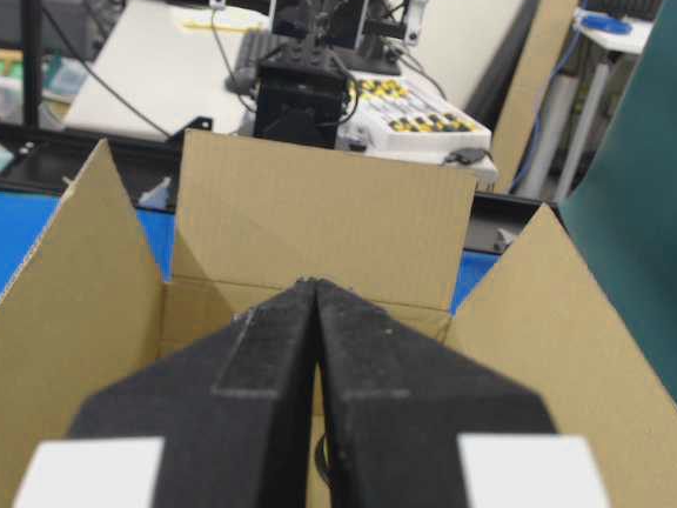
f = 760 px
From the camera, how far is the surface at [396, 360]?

about 4in

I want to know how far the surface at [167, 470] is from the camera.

about 3in

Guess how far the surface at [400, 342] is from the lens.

about 4in

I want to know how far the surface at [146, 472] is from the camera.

about 3in

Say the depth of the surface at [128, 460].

about 3in

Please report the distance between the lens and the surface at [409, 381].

about 4in

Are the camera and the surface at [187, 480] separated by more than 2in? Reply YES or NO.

YES

